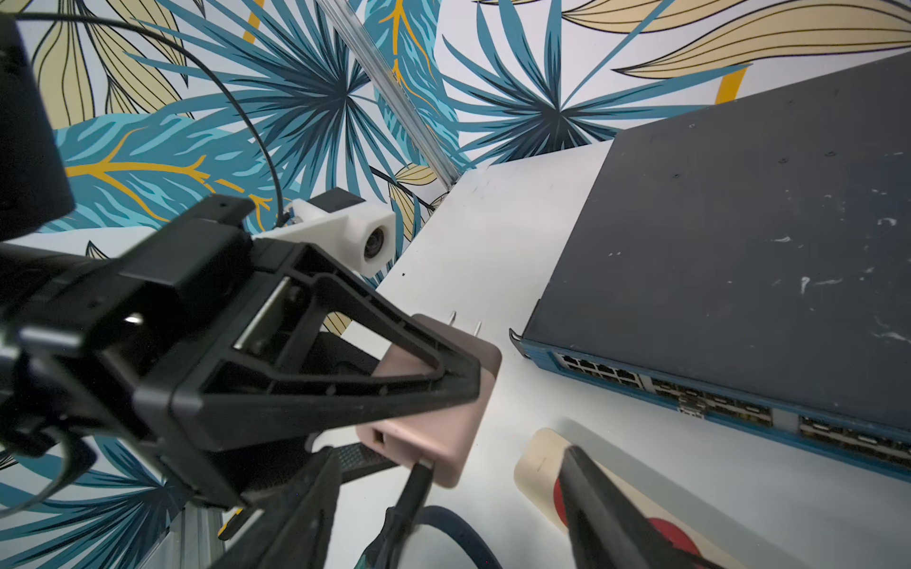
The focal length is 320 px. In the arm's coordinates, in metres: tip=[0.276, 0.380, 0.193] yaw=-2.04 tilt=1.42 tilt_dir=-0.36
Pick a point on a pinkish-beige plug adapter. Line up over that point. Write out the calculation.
Pinkish-beige plug adapter: pixel (434, 435)
Going straight down, the gripper lands at: (453, 464)
Offset right in the picture ≈ -0.004 m
Offset up in the picture ≈ 0.008 m
Picture right, in the arm's axes = (cos(yaw), sin(yaw)) = (cos(-2.04), sin(-2.04)) = (-0.452, -0.892)
Picture up, in the arm's axes = (-sin(yaw), cos(yaw)) = (0.892, -0.452)
Move = offset right * picture right + offset up * picture up = -0.004 * (-0.452, -0.892) + 0.008 * (0.892, -0.452) = (0.009, 0.000) m
Goal = tip + move = (0.276, 0.380) + (0.009, 0.000) = (0.285, 0.380) m
Distance to move = sqrt(0.009^2 + 0.000^2) = 0.009 m
Lined up to begin with (within 0.02 m)? 0.009 < 0.02, so yes
